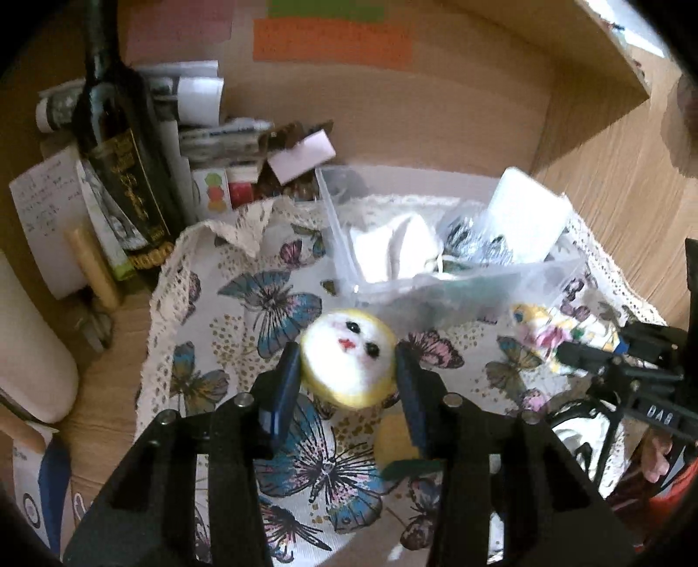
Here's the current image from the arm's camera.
Does the spot at (x=195, y=272) fall at a range of less than 20 inches from the camera? Reply YES or NO. -> YES
Any idea how far the spot at (x=226, y=422) is from the spot at (x=195, y=272) in inches? -> Around 8 inches, point to point.
Of the spot at (x=534, y=247) and the spot at (x=323, y=489), which one is farther from the camera? -> It would be the spot at (x=534, y=247).
Say how far the spot at (x=534, y=247) is from the spot at (x=360, y=183). Use inches. -> Approximately 8 inches.
depth check: the spot at (x=322, y=52) vs the spot at (x=518, y=379), which is farther -> It would be the spot at (x=322, y=52).
How far does the camera sit from the spot at (x=360, y=183) in inches? -> I'd say 11 inches.
does the spot at (x=226, y=422) exceed 4 inches in distance from the camera
Reply YES or NO. -> NO
Measure the straight-line distance from the spot at (x=323, y=489) to the spot at (x=518, y=379). Use inches. -> I'd say 7 inches.
